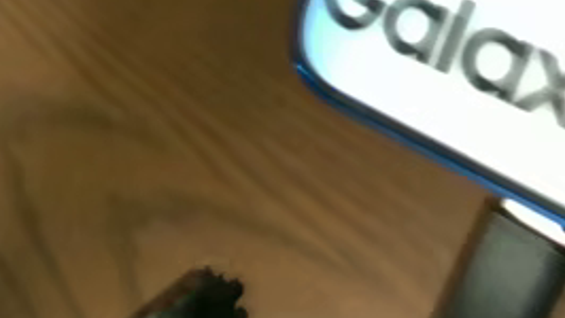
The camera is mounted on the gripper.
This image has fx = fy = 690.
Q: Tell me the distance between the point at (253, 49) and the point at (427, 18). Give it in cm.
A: I get 25cm.
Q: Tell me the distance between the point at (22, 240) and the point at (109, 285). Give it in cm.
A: I get 5cm.
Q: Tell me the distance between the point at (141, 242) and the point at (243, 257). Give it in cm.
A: I get 5cm.
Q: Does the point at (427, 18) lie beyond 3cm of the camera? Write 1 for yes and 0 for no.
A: 1
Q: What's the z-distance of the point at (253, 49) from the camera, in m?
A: It's 0.32m away.
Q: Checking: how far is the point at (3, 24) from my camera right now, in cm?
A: Around 39cm.
